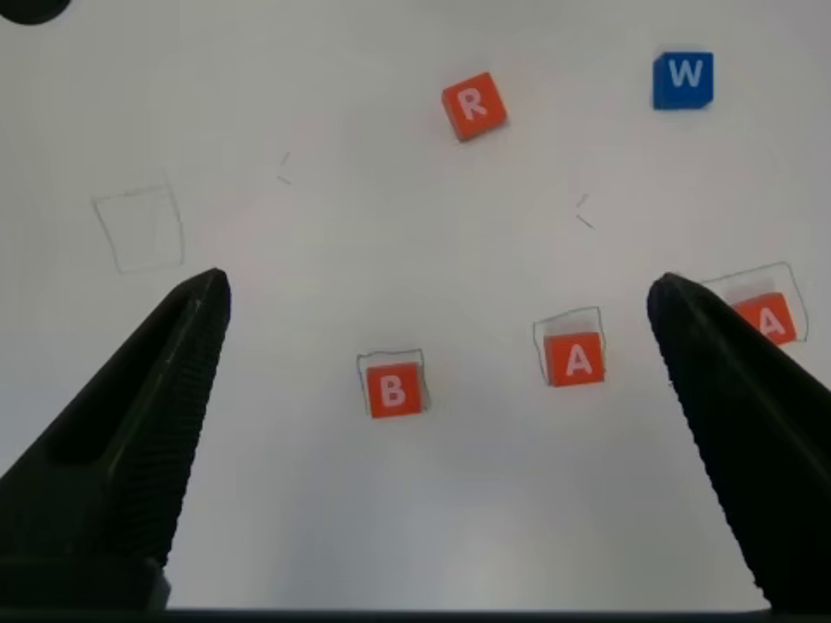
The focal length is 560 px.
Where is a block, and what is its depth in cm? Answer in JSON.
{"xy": [473, 101], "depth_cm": 32.7}
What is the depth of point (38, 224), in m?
0.345
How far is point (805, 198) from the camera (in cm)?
34.3
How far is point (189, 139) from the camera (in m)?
0.344
